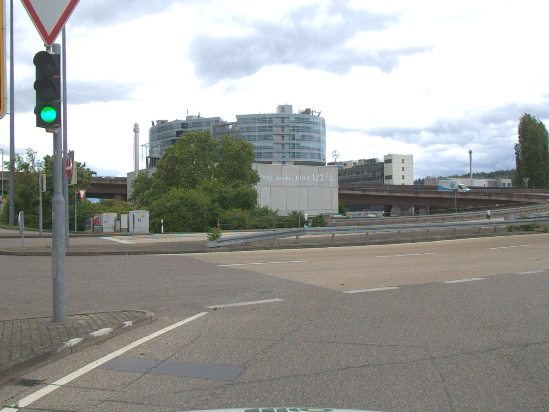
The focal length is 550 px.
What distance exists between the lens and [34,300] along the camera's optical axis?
965cm

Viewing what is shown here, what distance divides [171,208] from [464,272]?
34.7 m

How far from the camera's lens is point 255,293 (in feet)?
35.0

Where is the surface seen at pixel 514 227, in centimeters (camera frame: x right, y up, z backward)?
(1432, -120, -3354)

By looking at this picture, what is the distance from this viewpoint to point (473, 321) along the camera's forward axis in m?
8.07

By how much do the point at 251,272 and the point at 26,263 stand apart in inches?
274

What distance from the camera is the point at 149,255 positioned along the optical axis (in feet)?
63.4

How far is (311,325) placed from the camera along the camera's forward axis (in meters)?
7.68

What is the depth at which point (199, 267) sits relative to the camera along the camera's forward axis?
50.8ft

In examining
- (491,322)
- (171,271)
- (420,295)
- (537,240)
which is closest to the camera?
(491,322)

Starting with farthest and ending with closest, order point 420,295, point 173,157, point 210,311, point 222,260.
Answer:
point 173,157 > point 222,260 > point 420,295 > point 210,311

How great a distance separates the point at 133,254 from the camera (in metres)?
19.3

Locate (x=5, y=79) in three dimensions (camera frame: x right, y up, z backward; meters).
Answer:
(-3.12, 1.40, -6.34)

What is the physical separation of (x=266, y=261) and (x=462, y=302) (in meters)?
8.31

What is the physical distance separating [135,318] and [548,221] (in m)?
31.1

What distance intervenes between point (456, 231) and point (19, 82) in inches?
1131

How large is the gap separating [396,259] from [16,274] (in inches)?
440

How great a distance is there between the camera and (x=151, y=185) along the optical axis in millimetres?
77928

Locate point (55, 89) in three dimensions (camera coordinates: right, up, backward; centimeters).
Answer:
(-277, 140, -692)

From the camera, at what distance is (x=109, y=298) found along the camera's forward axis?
999 centimetres

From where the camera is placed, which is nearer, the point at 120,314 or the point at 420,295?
the point at 120,314

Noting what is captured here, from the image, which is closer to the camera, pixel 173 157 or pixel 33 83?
pixel 33 83

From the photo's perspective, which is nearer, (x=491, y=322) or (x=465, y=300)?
(x=491, y=322)
